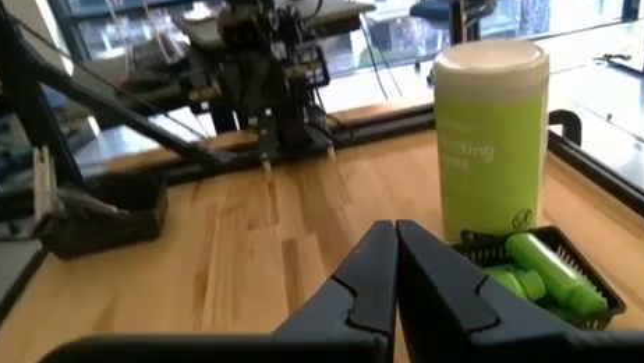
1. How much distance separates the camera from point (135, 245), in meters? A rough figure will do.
The camera is separated from point (135, 245) by 0.63 m.
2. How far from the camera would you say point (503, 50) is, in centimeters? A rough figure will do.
Looking through the camera, point (503, 50) is about 40 cm away.
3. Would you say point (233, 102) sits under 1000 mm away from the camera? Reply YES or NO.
YES
